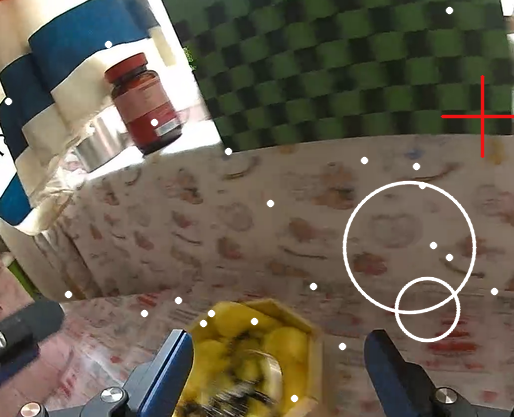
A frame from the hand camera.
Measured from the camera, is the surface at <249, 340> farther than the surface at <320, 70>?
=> yep
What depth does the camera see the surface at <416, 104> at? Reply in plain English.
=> I'd estimate 12.7 cm.
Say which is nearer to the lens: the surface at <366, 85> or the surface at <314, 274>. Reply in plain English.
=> The surface at <366, 85>.
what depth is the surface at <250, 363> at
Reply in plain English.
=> It's about 19.2 cm away.
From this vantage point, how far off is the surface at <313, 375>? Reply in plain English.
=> Roughly 14.4 cm.
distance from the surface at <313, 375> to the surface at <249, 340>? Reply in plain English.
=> That's roughly 7.4 cm.
